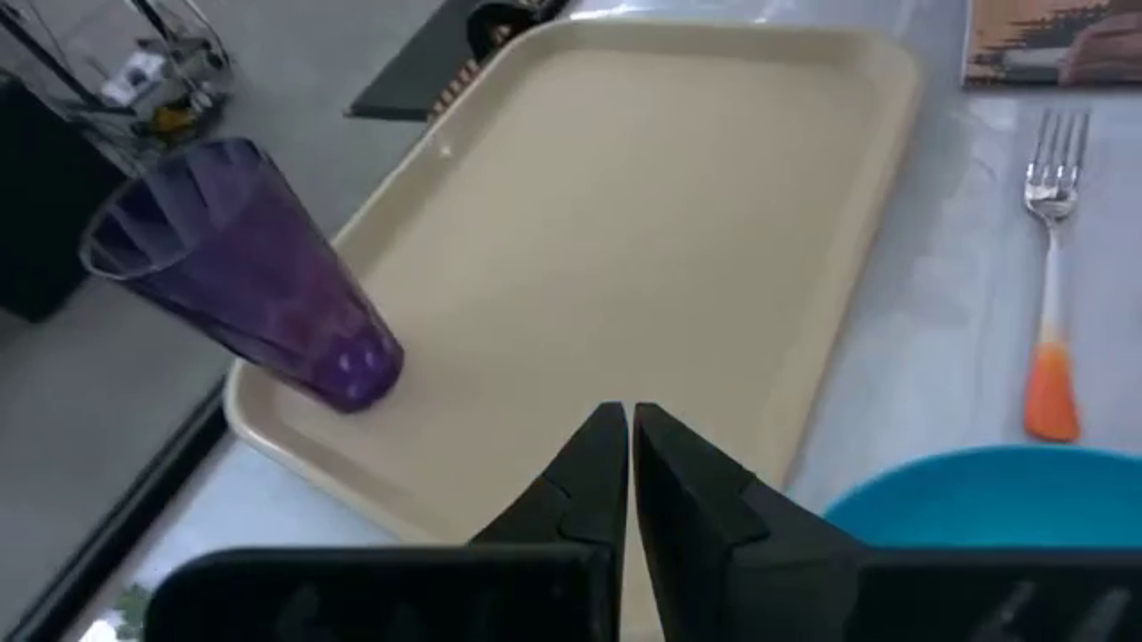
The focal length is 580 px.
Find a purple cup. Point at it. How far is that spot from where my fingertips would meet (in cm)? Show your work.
Where the fingertips would meet: at (629, 426), depth ≈ 11.0 cm
Purple cup: at (236, 232), depth ≈ 25.6 cm
Ahead = object depth - fingertip depth = 25.6 - 11.0 = 14.6 cm
Right of the fingertips ≈ -16.2 cm
Down from the fingertips ≈ -6.1 cm
Total distance = sqrt(ahead^2 + right^2 + down^2) = sqrt(14.6^2 + (-16.2)^2 + (-6.1)^2) = 22.6 cm
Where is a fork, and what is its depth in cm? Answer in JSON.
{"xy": [1064, 125], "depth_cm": 35.5}
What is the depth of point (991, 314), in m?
0.305
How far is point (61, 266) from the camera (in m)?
2.212
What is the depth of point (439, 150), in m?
0.498
